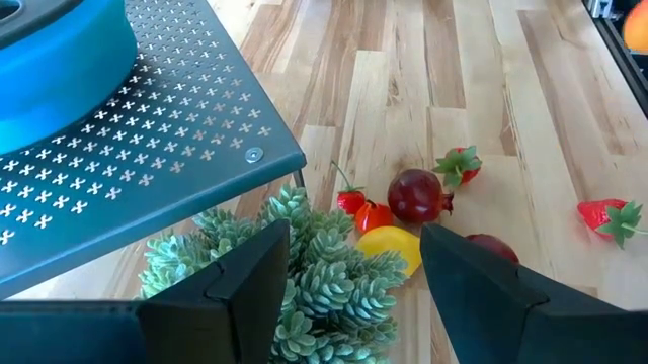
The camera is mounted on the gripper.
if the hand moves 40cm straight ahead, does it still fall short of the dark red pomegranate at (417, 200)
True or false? false
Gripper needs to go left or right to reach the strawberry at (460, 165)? right
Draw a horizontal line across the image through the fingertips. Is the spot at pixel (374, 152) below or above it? above
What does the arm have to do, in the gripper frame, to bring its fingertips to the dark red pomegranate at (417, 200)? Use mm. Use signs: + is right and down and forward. [66, 50, 157]
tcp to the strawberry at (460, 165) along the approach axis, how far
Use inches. 7.8
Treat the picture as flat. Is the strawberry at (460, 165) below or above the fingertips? above
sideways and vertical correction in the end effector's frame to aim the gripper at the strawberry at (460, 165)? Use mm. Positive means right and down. [114, 31]
